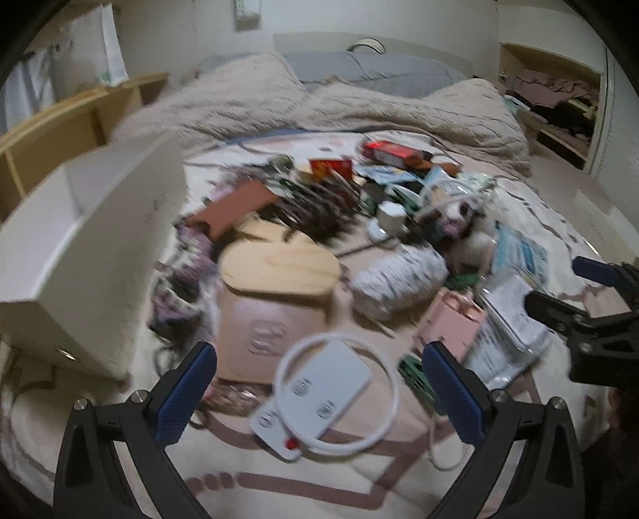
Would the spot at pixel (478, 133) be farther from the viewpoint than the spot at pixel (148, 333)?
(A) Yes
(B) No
A
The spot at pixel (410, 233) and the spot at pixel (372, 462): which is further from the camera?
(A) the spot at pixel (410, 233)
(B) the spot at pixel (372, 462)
A
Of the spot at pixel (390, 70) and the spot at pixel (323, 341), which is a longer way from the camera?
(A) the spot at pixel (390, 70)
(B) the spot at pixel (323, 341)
A
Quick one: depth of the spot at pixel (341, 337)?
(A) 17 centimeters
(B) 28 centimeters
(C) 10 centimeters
A
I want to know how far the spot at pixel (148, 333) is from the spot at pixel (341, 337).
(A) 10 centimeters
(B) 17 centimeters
B
